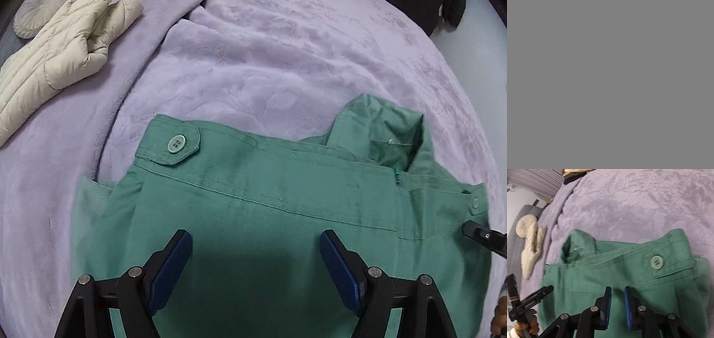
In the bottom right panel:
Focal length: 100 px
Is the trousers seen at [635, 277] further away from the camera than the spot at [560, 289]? No
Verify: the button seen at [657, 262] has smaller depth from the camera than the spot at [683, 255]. No
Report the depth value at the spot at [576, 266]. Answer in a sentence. In camera coordinates, the spot at [576, 266] has a depth of 21.2 cm.
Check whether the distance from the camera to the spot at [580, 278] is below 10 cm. No
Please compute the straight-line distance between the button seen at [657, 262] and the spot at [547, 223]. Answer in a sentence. The vector from the button seen at [657, 262] to the spot at [547, 223] has a length of 68.0 cm.
